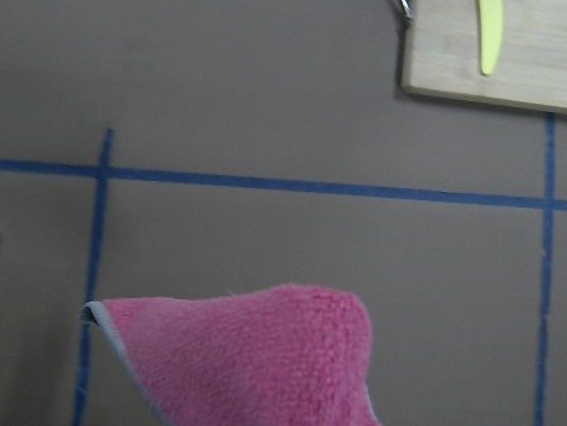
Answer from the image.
pixel (465,95) z-depth (millimeters): 505
pixel (524,407) observed depth (millimeters): 515
pixel (91,339) distance from lens (millimeters): 457
